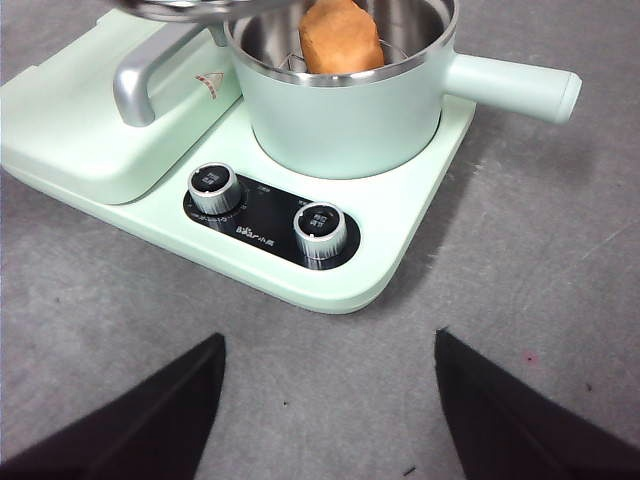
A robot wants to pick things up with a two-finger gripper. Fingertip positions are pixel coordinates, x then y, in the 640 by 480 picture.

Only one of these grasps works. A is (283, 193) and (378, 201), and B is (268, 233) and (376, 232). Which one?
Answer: B

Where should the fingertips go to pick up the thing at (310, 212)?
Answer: [[280, 240], [361, 230]]

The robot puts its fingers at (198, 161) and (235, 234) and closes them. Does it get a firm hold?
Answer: No

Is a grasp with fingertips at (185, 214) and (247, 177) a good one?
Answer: Yes

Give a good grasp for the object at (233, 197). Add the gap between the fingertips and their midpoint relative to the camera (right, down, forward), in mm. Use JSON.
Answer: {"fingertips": [[187, 211], [244, 178]], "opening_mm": 47, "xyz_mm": [-79, -31, 321]}

